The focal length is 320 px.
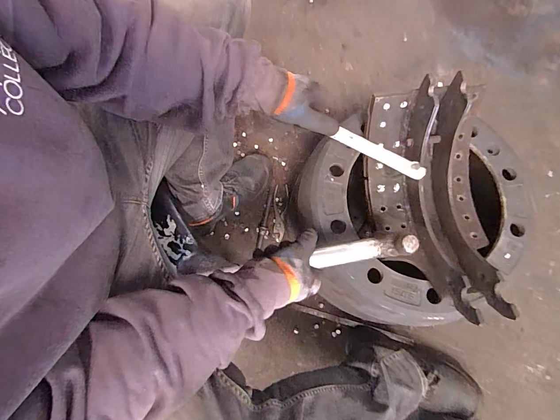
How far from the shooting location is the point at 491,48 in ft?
3.07

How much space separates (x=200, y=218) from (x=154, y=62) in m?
0.36

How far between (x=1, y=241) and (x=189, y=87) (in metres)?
0.27

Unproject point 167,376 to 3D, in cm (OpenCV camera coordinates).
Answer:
(-12.0, 17.6, 34.2)

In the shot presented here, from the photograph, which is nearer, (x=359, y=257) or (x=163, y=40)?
(x=163, y=40)

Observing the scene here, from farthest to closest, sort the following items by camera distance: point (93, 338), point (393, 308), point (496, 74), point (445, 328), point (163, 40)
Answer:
point (496, 74) → point (445, 328) → point (393, 308) → point (163, 40) → point (93, 338)

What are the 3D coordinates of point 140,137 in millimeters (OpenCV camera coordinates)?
(-191, -99, 438)

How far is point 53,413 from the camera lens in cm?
28.6

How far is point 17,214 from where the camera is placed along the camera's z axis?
8.86 inches

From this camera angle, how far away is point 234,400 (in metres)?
0.39

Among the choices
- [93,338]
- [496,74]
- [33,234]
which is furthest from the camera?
[496,74]

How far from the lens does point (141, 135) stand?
0.44 m

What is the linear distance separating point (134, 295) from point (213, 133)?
1.055 feet

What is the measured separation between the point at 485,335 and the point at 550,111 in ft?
2.15

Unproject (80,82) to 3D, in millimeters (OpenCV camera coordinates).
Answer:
(-208, -133, 336)

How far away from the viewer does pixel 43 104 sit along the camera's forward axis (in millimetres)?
259

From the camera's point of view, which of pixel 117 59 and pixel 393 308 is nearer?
pixel 117 59

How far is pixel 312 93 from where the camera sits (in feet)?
1.52

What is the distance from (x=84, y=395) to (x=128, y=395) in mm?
39

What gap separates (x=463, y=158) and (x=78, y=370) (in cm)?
66.5

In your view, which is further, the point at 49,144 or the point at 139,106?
the point at 139,106

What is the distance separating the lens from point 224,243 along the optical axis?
798 millimetres

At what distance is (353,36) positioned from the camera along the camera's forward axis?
95.6 centimetres
